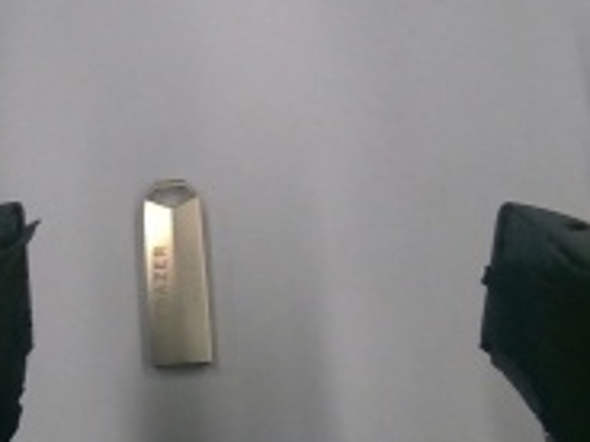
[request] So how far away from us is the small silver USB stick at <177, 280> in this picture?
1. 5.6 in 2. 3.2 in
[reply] 1
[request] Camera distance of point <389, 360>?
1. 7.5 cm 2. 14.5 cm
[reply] 2
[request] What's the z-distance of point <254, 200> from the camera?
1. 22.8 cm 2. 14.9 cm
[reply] 2
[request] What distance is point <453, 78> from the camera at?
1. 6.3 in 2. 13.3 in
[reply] 1
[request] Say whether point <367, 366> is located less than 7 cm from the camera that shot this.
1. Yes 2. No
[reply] 2
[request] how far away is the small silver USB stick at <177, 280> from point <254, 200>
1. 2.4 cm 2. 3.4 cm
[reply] 1
